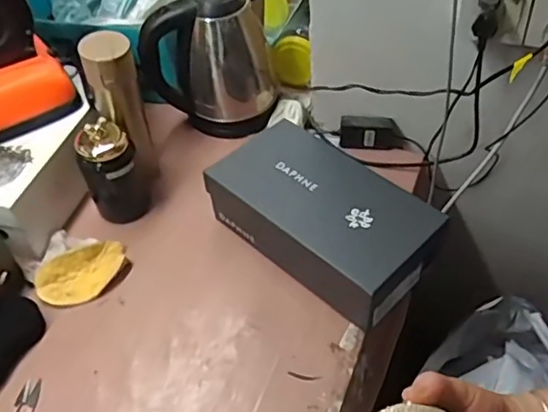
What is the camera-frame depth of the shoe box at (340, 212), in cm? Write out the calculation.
Edges: (240, 146), (417, 283)
Physical span parallel to the image plane ≈ 30.7 cm
Apparent span = sqrt((417 - 240)^2 + (283 - 146)^2) = 224 px
Focal length ≈ 590 px
Depth = focal length * physical span / apparent span = 590 * 30.7 / 224 = 80.9 cm
